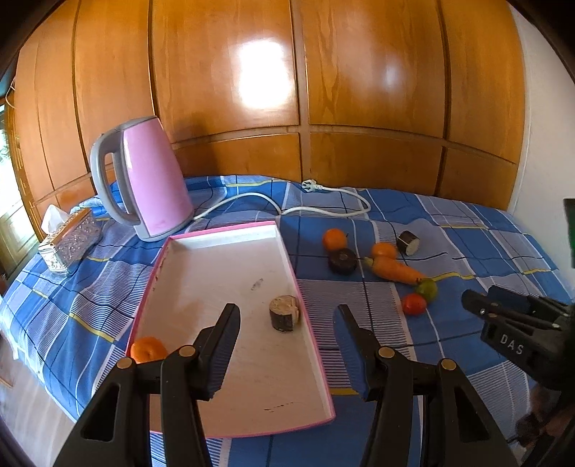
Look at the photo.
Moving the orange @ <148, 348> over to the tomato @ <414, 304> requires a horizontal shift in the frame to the right.
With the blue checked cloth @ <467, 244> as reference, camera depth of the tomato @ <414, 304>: closer.
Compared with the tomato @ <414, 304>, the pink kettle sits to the left in the photo.
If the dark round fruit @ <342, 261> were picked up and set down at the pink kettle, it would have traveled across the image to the left.
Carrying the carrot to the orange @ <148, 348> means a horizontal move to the left in the frame.
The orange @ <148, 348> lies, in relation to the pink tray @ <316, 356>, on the left side of it in the image.
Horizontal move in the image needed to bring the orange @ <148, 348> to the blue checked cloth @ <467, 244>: right.
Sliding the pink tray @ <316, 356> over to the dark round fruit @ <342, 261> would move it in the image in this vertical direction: up.
